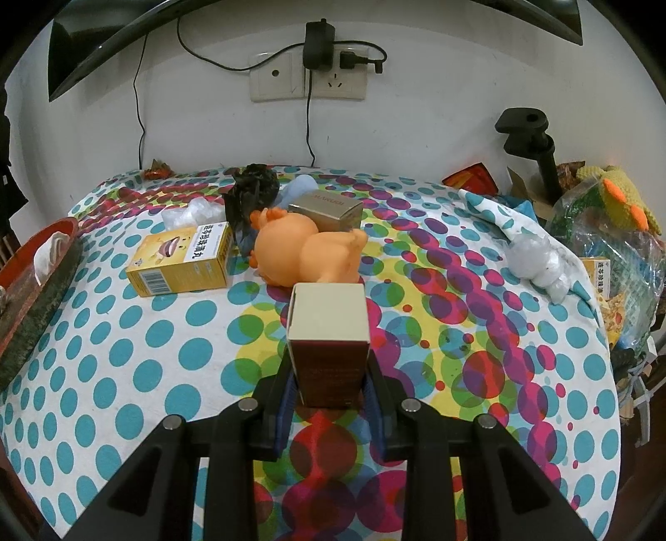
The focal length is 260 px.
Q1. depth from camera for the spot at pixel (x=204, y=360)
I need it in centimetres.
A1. 14.1 centimetres

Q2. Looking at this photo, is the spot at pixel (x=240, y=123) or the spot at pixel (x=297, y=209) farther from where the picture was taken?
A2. The spot at pixel (x=240, y=123)

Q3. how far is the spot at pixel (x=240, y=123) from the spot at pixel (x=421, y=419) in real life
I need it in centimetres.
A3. 43.5 centimetres

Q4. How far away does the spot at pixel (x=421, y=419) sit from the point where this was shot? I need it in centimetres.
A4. 6.7 centimetres

